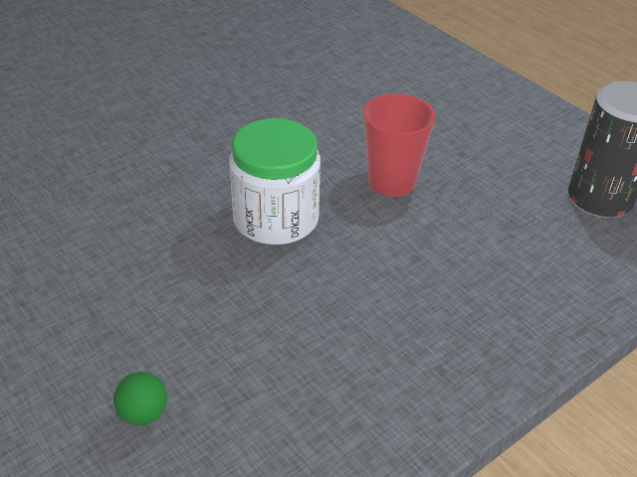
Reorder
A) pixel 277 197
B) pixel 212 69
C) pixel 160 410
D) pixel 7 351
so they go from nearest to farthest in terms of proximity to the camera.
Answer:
pixel 160 410 → pixel 7 351 → pixel 277 197 → pixel 212 69

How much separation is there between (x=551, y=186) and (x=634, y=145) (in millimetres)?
115

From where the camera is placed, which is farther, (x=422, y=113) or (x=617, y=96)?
(x=422, y=113)

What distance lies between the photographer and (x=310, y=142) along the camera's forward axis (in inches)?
28.44

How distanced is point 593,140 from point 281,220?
304 millimetres

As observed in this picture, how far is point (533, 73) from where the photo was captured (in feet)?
8.083

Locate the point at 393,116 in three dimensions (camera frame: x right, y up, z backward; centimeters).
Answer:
(7.6, 12.4, -81.3)

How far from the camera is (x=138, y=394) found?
587 millimetres

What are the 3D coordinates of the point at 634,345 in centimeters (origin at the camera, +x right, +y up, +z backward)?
(27.7, -9.4, -70.4)

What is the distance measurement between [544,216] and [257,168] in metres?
0.299

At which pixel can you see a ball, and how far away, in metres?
(140,398), 0.586 metres

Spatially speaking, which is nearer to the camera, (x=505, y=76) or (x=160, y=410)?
(x=160, y=410)

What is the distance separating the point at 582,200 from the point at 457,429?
0.990 ft

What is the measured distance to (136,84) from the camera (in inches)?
37.74

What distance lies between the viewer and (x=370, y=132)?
76.9 cm

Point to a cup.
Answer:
(396, 149)

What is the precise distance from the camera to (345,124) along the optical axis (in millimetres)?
908

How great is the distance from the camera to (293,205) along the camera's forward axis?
724mm

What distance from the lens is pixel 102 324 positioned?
26.92 inches
